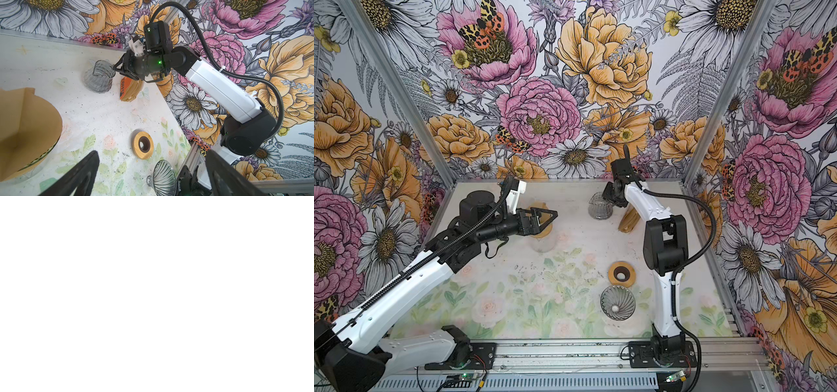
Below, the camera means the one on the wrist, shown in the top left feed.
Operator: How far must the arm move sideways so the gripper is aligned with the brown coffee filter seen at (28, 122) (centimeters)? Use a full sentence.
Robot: The lateral offset of the brown coffee filter seen at (28, 122) from the gripper fingertips is 19.2cm left.
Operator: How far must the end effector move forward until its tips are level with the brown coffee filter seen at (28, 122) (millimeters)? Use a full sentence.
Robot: The along-axis distance from the fingertips to the brown coffee filter seen at (28, 122) works out to 76mm.
